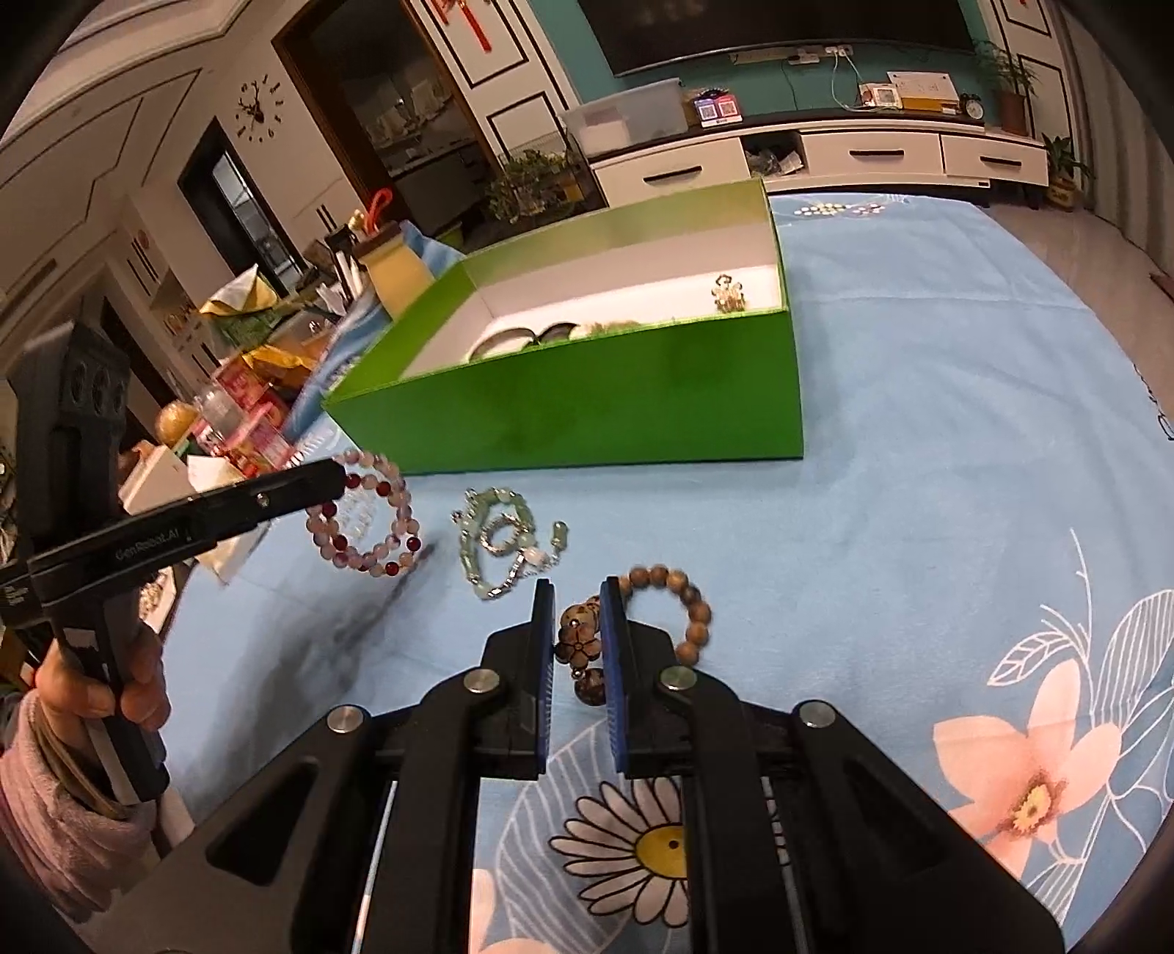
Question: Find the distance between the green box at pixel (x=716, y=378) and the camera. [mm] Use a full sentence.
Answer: The green box at pixel (x=716, y=378) lies at roughly 164 mm from the camera.

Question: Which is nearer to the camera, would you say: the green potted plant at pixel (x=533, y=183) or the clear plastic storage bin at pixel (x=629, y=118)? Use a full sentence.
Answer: For the green potted plant at pixel (x=533, y=183) versus the clear plastic storage bin at pixel (x=629, y=118), closer to the camera is the clear plastic storage bin.

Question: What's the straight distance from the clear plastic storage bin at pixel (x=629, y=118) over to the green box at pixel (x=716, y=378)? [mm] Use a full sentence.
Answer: distance from the clear plastic storage bin at pixel (x=629, y=118) to the green box at pixel (x=716, y=378) is roughly 1782 mm

